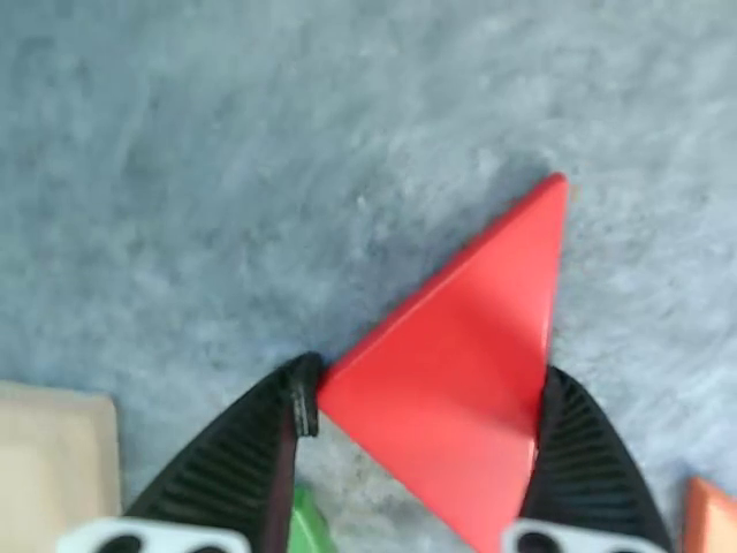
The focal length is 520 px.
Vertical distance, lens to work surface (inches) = 4.1
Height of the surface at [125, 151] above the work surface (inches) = 0.0
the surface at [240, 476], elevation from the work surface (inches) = 1.4
